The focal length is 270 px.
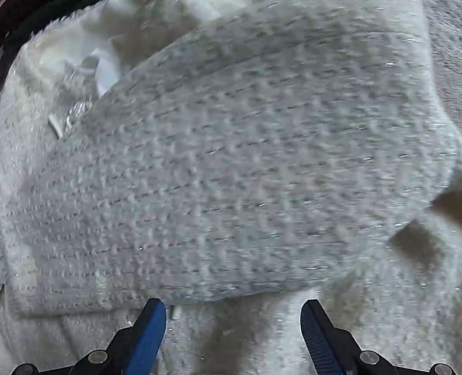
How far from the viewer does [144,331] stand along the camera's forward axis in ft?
0.249

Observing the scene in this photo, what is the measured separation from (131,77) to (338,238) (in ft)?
0.375

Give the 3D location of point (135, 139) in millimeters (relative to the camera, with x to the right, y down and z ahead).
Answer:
(-42, -23, 116)

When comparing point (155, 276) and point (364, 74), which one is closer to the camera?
point (364, 74)

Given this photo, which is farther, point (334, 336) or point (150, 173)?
point (150, 173)

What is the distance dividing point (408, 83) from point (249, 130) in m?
0.068

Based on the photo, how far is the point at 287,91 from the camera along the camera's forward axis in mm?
98

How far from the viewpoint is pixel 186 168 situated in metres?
0.113

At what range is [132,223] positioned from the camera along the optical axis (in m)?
0.123

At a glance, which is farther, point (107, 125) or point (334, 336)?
point (107, 125)

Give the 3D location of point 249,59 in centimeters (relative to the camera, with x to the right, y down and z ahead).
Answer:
(0.7, -5.1, 9.8)

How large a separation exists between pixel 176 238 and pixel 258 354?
0.070 metres

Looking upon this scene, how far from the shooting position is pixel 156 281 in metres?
0.124

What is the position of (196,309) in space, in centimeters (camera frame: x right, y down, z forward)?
(-1.8, 6.2, 12.7)

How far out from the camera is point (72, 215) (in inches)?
5.19

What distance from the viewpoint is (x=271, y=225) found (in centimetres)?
10.8

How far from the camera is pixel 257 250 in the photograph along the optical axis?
0.112 metres

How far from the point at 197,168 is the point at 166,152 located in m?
0.016

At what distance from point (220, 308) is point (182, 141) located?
8.3cm

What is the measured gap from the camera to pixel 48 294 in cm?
13.6
